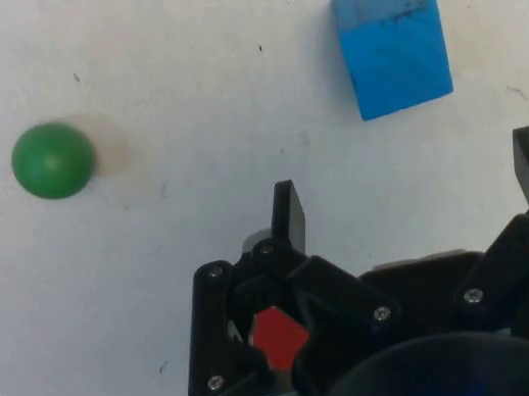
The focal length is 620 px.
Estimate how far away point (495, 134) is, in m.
0.39
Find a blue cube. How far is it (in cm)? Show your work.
Position in the image: (391, 38)
Opposite edges: (346, 61), (443, 39)
Size in the image = √((443 − 346)² + (61 − 39)²) = 99 px
Actual size ≈ 4.8 cm
Depth = focal length × actual size ÷ size in the image = 620 × 4.8 ÷ 99 = 30.1 cm
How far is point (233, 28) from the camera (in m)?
0.34
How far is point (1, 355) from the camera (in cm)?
49.0
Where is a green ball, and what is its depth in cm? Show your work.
Position in the image: (53, 158)
Opposite edges: (53, 122), (53, 198)
Size in the image = 198 − 122 = 76 px
Actual size ≈ 4.3 cm
Depth = focal length × actual size ÷ size in the image = 620 × 4.3 ÷ 76 = 35.1 cm
